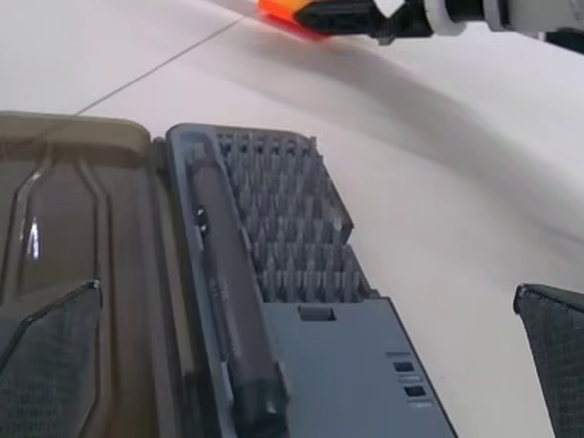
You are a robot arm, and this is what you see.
how far away is the spot at pixel 142,116 from the camera in this shot
Report lengths in cm. Format: JSON
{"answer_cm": 35}

Which is at a greater distance from the camera, the spot at pixel 223,169 or the driver located at 231,300? Format: JSON
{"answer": "spot at pixel 223,169"}

Work out how far the spot at pixel 301,309 is from the camera's viewpoint. Report lengths in cm. Format: JSON
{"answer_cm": 23}

Give the 3D distance separating the driver located at 231,300 and the spot at pixel 142,116. Report lengths in cm. Format: JSON
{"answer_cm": 17}

what is distance of the spot at pixel 232,57 to the camera
Report lengths in cm. Format: JSON
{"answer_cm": 44}

